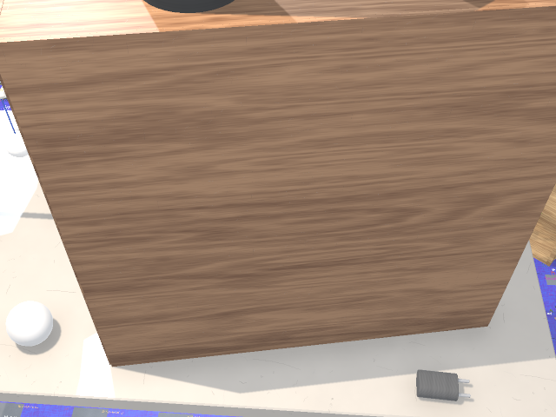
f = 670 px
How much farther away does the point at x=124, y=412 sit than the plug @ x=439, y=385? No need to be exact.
86 centimetres.
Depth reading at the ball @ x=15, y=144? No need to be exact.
81 centimetres.
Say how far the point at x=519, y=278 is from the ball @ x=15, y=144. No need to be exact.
69 centimetres.
